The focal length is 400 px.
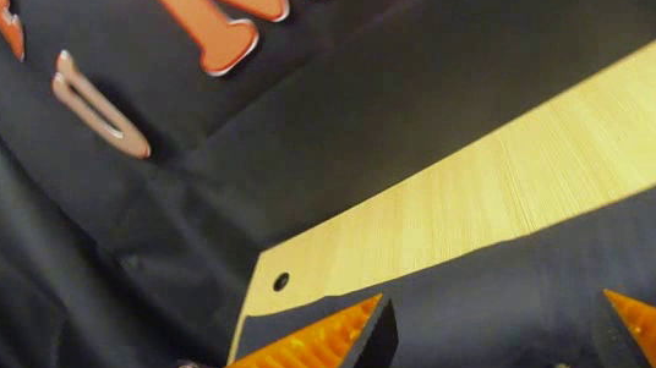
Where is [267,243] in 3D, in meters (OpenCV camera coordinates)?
(-0.149, 0.158, 0.911)

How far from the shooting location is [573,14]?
0.440 meters

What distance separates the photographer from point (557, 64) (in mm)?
511

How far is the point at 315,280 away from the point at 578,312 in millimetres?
497

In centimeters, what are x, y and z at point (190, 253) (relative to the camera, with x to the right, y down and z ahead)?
(-34.0, 18.9, 88.5)

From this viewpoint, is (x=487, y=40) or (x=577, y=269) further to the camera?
(x=487, y=40)

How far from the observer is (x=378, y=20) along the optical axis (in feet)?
1.644

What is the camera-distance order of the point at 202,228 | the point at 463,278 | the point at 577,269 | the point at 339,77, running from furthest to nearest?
the point at 202,228 > the point at 339,77 > the point at 463,278 > the point at 577,269

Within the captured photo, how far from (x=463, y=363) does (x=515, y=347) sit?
0.065 meters

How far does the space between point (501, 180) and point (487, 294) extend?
0.733ft

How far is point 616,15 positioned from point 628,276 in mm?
458

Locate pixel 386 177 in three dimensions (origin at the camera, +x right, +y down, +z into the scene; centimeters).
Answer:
(11.0, -1.3, 74.1)

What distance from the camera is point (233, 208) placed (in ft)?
2.756

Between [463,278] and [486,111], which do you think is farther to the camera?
[486,111]

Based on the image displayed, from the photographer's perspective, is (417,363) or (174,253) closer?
(417,363)

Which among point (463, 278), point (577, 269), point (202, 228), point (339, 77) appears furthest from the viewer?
point (202, 228)

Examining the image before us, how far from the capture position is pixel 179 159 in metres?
0.759

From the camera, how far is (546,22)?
0.460 m

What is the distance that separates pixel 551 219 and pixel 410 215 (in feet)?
0.879

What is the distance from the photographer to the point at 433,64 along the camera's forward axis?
544mm

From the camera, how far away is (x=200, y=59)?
23.13 inches

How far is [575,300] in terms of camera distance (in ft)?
1.064

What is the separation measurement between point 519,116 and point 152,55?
0.655m
